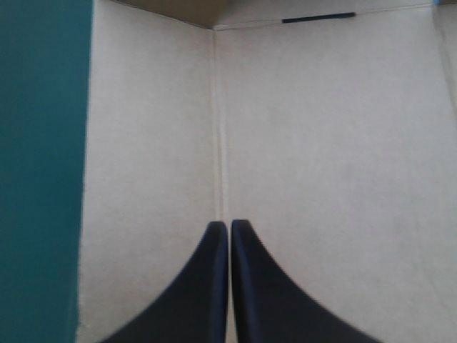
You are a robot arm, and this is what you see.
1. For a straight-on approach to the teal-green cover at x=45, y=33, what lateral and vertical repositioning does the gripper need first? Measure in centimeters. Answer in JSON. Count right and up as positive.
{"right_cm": -16.9, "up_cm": 5.9}
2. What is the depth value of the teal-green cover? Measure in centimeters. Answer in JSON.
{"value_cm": 33.6}
